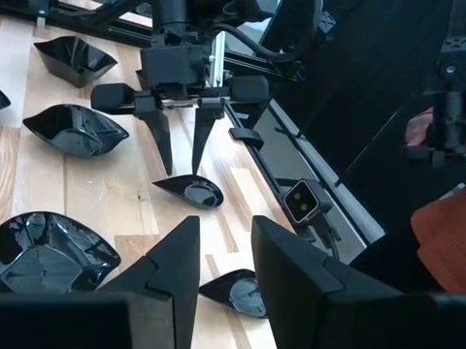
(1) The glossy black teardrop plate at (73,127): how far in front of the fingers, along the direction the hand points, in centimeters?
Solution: 24.9 cm
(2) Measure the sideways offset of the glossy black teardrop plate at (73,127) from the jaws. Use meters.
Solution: 0.151 m to the left
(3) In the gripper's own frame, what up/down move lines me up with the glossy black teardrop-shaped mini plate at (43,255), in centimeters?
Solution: 8.3 cm down
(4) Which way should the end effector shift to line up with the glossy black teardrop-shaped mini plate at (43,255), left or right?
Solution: left
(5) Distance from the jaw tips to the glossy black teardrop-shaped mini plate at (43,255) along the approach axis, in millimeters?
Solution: 109 mm
